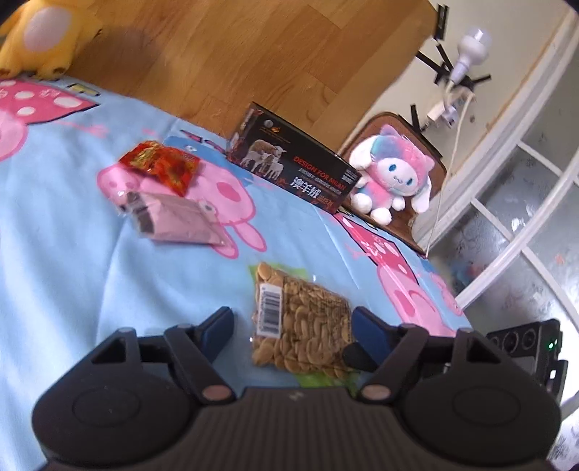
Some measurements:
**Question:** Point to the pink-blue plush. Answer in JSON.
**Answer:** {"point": [393, 174]}

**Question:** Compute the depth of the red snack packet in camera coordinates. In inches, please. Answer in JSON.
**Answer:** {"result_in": 8.2}

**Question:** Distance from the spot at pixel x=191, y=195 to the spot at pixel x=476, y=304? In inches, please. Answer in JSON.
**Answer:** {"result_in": 28.9}

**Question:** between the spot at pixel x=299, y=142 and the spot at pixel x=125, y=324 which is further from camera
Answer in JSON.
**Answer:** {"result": "spot at pixel x=299, y=142"}

